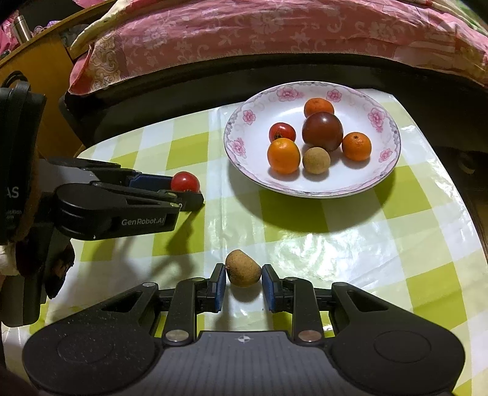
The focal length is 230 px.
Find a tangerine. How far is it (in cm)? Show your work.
Location: (283, 153)
Endpoints: (283, 137), (283, 173)
Size in pixels = 173 - 137 = 36 px
True size ≈ 3.3 cm
Distance from the camera = focal length · true size / size in pixels = 230 · 3.3 / 36 = 21.1 cm
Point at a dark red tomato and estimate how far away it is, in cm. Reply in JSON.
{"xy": [280, 129], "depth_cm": 21.3}
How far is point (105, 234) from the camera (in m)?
0.11
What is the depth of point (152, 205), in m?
0.14
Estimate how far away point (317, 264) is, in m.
0.17
